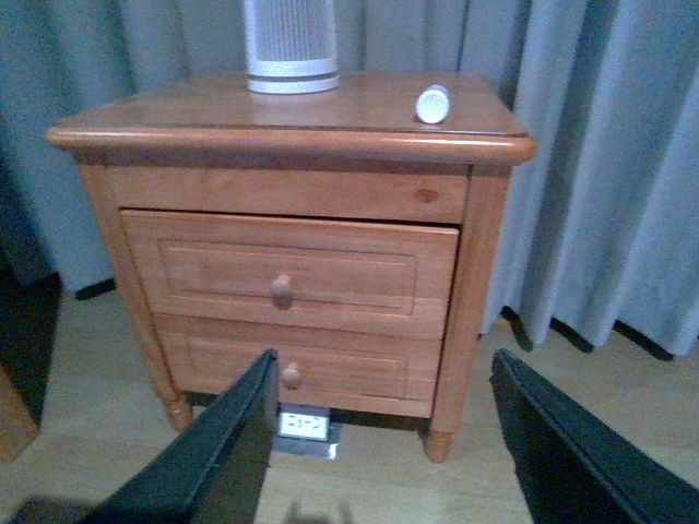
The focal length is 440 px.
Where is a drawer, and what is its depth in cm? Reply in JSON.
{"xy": [197, 266], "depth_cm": 53.3}
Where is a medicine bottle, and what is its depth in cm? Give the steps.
Position in the image: (434, 104)
Opposite edges: (433, 85), (433, 123)
Apparent size = 123 - 85 = 38 px
Physical size ≈ 3.5 cm
Distance = focal length · physical size / apparent size = 440 · 3.5 / 38 = 40.5 cm
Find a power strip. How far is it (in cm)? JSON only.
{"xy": [305, 425], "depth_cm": 69.0}
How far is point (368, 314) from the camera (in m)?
0.526
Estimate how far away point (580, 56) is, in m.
0.665
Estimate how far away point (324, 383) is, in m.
0.606
